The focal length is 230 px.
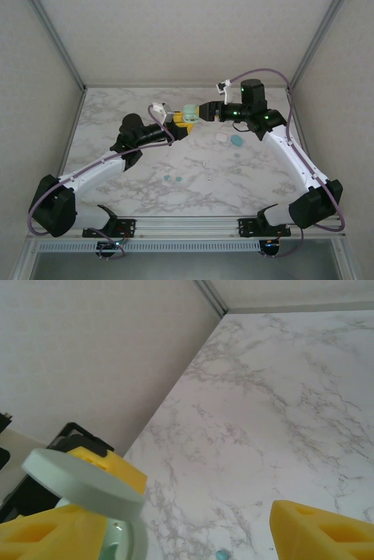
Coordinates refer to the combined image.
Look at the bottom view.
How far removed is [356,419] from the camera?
1.198ft

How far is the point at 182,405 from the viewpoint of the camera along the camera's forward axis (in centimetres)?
68.3

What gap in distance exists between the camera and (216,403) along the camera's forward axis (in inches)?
23.42

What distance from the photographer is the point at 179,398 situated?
71.5 centimetres

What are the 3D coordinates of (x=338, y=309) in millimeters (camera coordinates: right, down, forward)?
(327, -242, 493)

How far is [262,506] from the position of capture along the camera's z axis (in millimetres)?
397

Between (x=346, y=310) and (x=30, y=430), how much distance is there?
83.1cm

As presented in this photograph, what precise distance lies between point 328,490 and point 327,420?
0.396ft

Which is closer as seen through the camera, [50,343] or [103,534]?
[103,534]

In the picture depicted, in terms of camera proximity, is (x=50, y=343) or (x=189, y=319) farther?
(x=189, y=319)

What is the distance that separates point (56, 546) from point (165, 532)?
1.613 ft

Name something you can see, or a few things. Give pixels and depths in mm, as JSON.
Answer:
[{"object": "lid", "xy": [82, 481], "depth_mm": 77}]

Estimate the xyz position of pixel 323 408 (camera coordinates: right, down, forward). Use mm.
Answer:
(245, -21, 408)

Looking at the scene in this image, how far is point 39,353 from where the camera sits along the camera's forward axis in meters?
0.577

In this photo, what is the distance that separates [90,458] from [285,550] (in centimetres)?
12.1

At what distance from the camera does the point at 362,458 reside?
0.335 m

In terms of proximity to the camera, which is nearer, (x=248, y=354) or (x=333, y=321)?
(x=333, y=321)

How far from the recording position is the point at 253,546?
374mm
